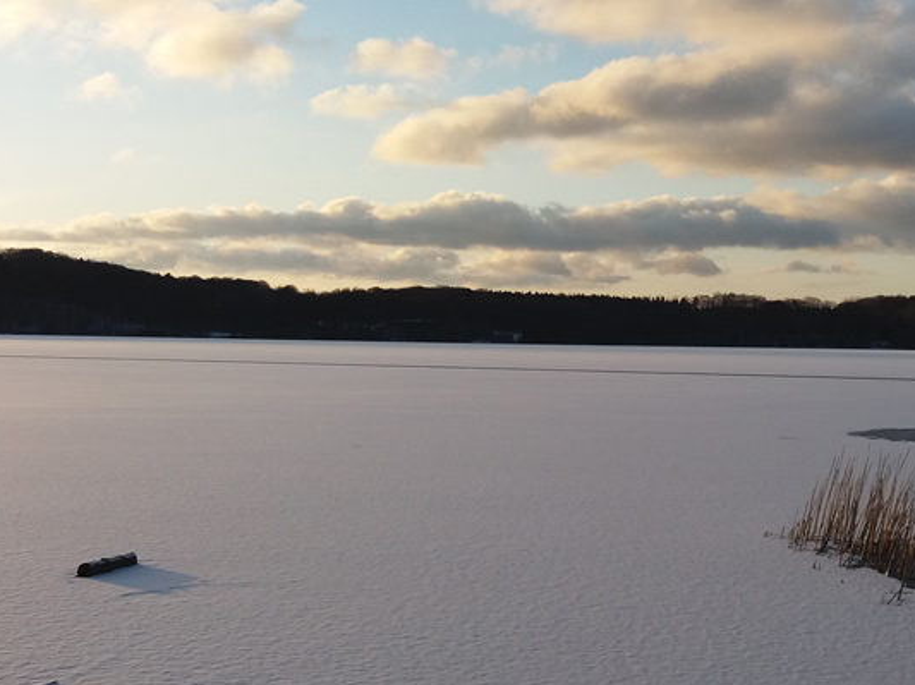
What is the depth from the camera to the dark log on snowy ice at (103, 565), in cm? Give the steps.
Edge pixels: (74, 572), (138, 557)
Actual span parallel to the image plane ≈ 32.1 cm
Span in pixels = √((138 − 74)² + (572 − 557)²) = 66 px
Focal length ≈ 1240 px
Distance from the camera = focal length × actual span / span in pixels = 1240 × 32.1 / 66 = 603.1 cm
